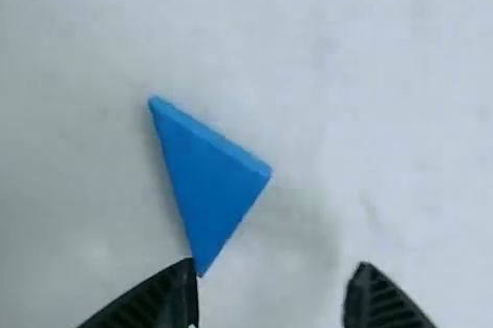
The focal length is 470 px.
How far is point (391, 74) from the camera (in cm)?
12.2
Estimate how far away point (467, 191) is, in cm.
13.2
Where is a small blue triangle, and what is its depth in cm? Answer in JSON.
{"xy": [219, 179], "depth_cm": 13.0}
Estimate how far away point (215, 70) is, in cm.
12.6
